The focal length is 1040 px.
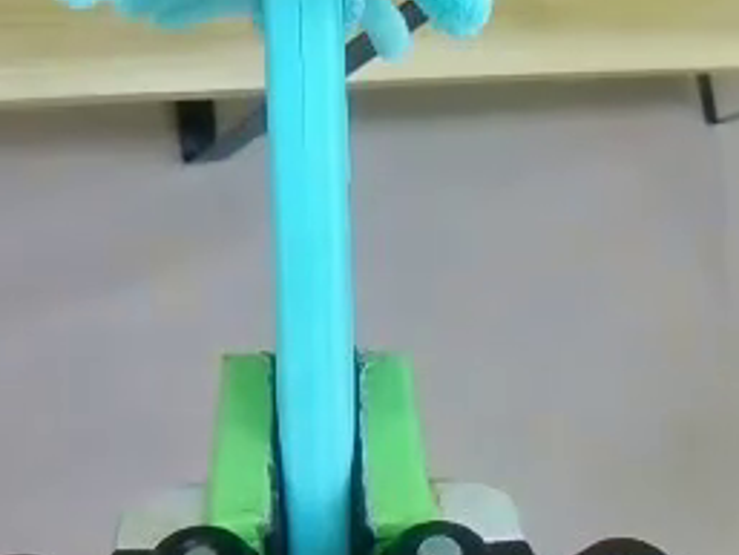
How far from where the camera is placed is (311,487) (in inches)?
5.03

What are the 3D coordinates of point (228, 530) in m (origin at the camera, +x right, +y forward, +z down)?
(-0.015, 0.112, 0.028)

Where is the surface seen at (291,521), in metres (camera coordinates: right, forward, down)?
(-0.009, 0.128, 0.031)

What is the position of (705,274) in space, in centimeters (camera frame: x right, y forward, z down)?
(25.2, 75.2, 0.1)

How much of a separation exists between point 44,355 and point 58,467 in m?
0.061

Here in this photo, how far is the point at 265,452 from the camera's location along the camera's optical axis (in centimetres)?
12.7

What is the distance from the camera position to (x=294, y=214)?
127mm

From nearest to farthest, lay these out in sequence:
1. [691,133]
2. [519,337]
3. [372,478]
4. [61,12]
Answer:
[372,478], [61,12], [519,337], [691,133]

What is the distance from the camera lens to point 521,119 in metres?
0.692

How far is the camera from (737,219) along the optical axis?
0.774m

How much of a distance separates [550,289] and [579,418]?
90 millimetres

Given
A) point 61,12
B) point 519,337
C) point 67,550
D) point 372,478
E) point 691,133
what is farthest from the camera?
point 691,133

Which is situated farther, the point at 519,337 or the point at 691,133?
the point at 691,133

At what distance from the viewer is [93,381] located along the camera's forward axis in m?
0.551

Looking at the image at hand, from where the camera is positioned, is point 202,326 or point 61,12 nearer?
point 61,12

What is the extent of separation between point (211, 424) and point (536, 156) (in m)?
0.285

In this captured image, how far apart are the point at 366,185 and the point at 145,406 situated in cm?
19.2

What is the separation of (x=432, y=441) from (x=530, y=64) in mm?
253

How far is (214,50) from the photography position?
0.427m

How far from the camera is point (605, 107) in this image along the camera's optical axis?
28.61 inches

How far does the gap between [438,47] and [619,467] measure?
14.13 inches

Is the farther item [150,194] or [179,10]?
[150,194]

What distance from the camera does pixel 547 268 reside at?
68.8cm
